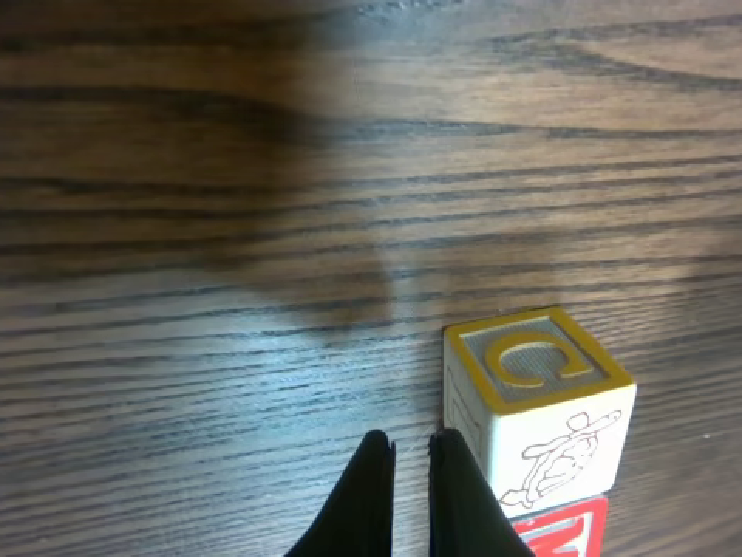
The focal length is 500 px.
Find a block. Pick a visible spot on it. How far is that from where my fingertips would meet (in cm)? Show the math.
Where the fingertips would meet: at (399, 457), depth ≈ 9.5 cm
Block: at (537, 387), depth ≈ 9.5 cm
Forward = object depth - fingertip depth = 9.5 - 9.5 = 0.0 cm
Right of the fingertips ≈ 2.6 cm
Down from the fingertips ≈ -1.3 cm
Total distance = sqrt(forward^2 + right^2 + down^2) = sqrt(0.0^2 + 2.6^2 + (-1.3)^2) = 2.9 cm
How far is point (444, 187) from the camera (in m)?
0.097
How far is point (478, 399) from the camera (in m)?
0.094
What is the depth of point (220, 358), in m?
0.103
